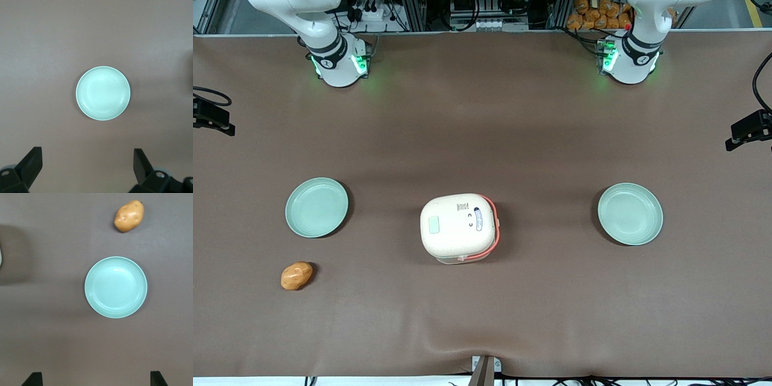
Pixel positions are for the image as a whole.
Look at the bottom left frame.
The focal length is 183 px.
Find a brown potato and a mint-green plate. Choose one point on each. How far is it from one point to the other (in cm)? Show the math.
Brown potato: at (128, 215), depth ≈ 50.1 cm
Mint-green plate: at (116, 286), depth ≈ 59.0 cm
Offset in the image plane ≈ 19.1 cm
Depth offset = 59.0 - 50.1 = 8.9 cm
Straight-line distance = sqrt(offset in the image plane^2 + depth offset^2) = sqrt(19.1^2 + 8.9^2) = 21.1 cm
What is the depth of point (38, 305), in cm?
62.4
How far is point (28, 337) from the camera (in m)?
0.66
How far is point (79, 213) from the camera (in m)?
0.54
